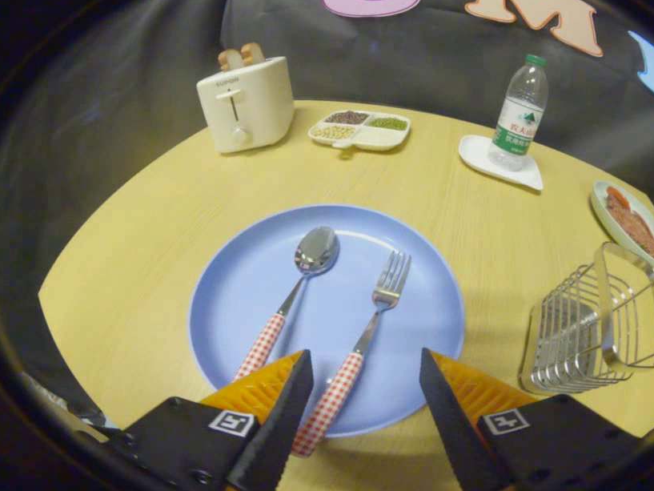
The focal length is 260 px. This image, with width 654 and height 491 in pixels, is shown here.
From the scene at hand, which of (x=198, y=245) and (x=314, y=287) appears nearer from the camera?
(x=314, y=287)

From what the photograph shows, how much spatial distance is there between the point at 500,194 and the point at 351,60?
53.9cm

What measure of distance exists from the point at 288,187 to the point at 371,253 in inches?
6.34

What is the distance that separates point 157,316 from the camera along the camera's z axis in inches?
8.72

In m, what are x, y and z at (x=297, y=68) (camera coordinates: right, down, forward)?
(-0.113, -0.564, 0.571)

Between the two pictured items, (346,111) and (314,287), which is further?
(346,111)

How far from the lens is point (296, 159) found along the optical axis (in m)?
0.374

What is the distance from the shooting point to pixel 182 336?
0.205 m

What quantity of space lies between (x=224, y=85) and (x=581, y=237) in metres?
0.557

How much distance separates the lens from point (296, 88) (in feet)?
2.066

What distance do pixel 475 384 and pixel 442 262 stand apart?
124 millimetres

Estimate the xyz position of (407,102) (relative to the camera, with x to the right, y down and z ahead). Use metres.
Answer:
(0.183, -0.414, 0.544)

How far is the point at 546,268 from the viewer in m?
0.204

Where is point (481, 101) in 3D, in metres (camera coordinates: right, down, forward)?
(0.338, -0.398, 0.445)

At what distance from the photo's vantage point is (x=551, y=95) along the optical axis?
0.319 metres

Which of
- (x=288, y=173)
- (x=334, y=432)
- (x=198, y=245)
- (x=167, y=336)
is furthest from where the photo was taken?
(x=288, y=173)

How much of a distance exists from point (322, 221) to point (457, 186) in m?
0.188

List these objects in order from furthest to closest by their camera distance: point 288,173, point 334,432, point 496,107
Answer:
point 496,107, point 288,173, point 334,432

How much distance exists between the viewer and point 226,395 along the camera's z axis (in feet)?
0.301

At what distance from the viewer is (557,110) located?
338mm

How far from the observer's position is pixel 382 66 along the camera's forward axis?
0.487 meters

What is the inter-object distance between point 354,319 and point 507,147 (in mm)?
352

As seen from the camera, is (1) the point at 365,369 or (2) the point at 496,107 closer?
(1) the point at 365,369
